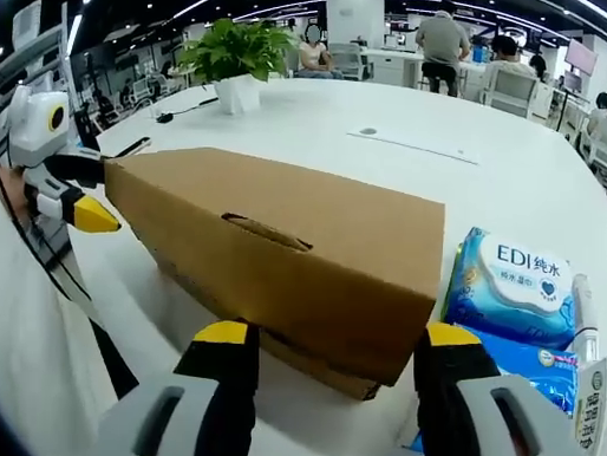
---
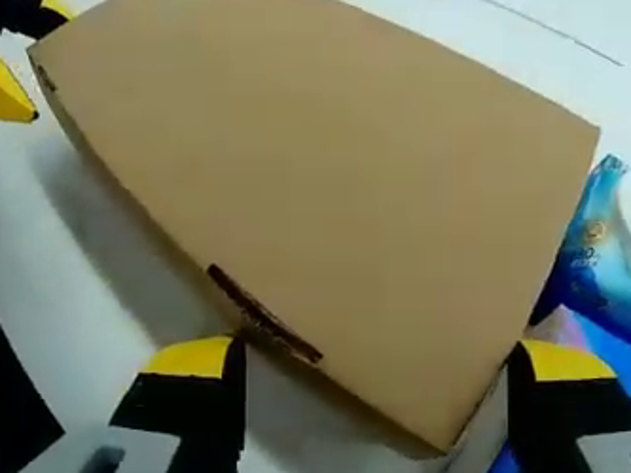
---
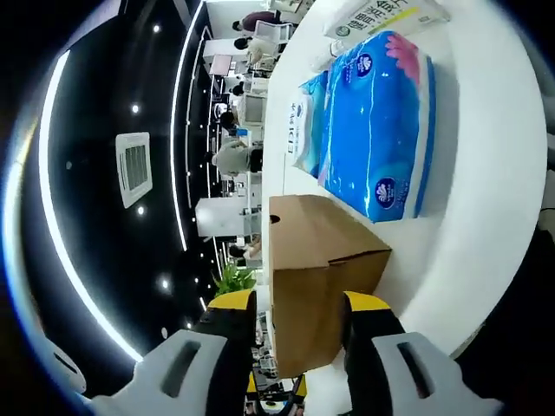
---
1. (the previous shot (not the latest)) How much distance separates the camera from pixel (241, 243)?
Roughly 4.5 inches.
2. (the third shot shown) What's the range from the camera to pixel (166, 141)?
Roughly 118.6 inches.
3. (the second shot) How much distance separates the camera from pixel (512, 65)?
Roughly 12.2 inches.
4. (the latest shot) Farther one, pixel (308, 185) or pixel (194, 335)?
Pixel (308, 185).
